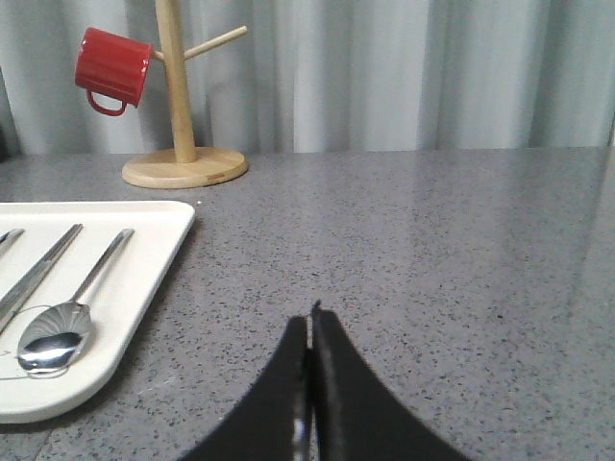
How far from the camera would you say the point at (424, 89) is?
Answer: About 63.6cm.
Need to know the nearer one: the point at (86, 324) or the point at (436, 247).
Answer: It looks like the point at (86, 324) is nearer.
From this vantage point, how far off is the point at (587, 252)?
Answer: I'd estimate 37.4cm.
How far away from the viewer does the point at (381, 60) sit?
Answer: About 62.6cm from the camera.
